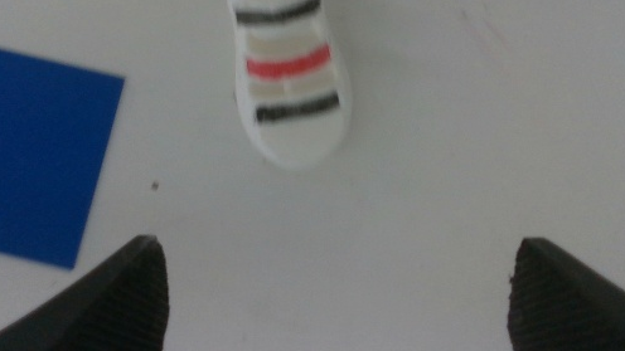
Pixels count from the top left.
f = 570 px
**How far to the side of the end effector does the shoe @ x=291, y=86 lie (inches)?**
left 0.6 in

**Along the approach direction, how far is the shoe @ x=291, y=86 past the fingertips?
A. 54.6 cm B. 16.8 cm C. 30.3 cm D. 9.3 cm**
B

